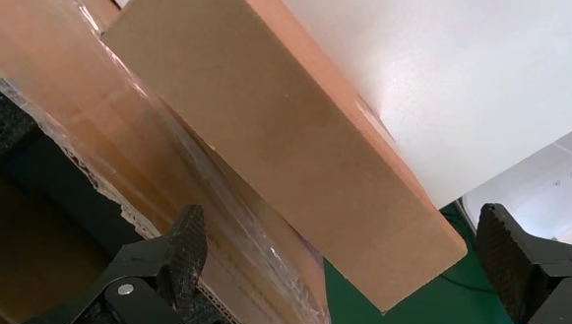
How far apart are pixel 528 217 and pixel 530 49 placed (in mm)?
548

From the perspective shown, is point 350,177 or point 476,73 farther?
point 476,73

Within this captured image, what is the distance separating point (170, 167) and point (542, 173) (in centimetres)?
74.0

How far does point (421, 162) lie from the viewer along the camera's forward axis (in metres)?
0.430

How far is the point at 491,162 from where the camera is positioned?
0.430 metres

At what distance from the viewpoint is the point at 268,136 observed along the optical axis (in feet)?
0.581

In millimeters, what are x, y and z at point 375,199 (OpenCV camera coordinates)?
(39, 16, 184)

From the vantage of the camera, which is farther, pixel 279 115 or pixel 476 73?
pixel 476 73

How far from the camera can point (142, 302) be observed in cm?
10.1

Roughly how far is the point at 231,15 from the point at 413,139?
0.983 ft

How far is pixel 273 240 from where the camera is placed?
39.0cm

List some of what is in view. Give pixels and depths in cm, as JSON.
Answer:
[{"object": "small box", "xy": [283, 130], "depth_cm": 17.6}]

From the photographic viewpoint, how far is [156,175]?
0.277 meters

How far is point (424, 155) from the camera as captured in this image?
0.427 meters

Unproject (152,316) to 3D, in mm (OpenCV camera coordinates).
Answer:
(-30, 35, 96)

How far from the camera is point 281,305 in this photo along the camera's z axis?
338 mm

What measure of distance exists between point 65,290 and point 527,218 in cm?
80.4

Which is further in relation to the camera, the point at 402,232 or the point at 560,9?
the point at 560,9
